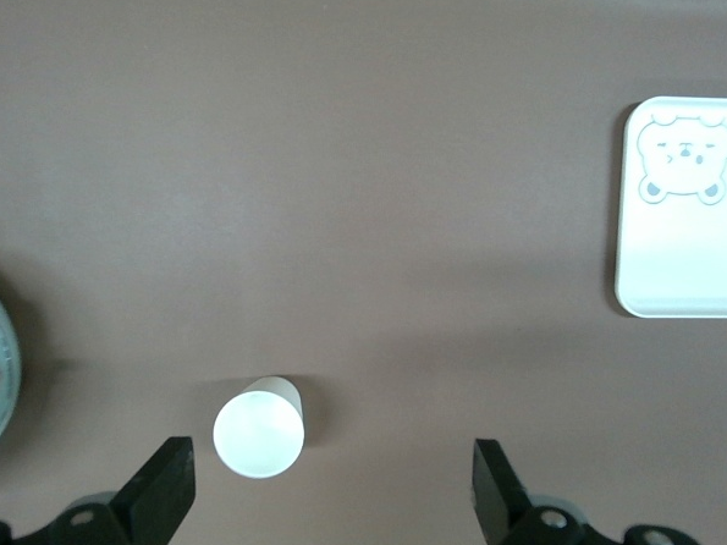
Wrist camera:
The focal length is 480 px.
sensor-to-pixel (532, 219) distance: 48.2 centimeters
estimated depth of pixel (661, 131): 47.9 centimeters
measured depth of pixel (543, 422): 49.7 centimeters
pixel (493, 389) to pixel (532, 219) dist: 18.0 centimeters
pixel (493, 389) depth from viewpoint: 49.2 centimeters
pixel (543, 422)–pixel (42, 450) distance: 52.0 centimeters
